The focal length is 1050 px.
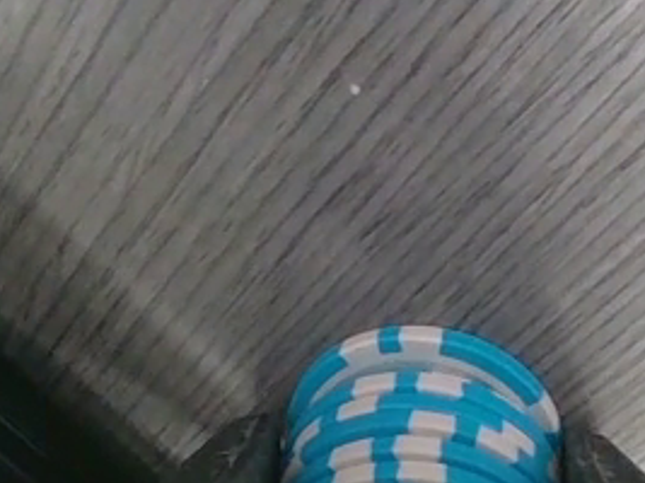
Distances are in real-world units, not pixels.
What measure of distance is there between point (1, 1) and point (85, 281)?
1.52 inches

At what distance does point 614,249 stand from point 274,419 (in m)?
0.053

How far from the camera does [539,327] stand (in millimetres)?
137

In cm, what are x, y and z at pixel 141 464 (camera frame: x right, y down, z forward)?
(-2.7, 3.5, 16.2)

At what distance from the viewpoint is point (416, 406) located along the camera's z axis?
131 mm

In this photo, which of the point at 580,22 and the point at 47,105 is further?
the point at 47,105

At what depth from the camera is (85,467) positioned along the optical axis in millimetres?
152

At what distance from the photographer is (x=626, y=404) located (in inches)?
5.50

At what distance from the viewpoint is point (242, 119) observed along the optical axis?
132 mm

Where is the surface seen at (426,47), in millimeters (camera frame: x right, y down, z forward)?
(12, -22, 122)

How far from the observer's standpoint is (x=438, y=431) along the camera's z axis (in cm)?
12.8

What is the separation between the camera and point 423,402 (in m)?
0.132

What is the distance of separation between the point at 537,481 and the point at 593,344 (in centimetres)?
2.0

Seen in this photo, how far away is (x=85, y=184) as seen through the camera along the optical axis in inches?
5.56

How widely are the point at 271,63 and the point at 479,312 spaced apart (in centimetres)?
4.2

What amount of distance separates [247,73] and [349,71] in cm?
1.2

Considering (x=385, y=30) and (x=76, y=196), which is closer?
(x=385, y=30)

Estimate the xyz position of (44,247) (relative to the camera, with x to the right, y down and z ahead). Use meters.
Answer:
(-0.037, 0.001, 0.148)

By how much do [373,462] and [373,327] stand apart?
2.2 cm

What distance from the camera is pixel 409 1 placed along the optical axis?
4.72 inches
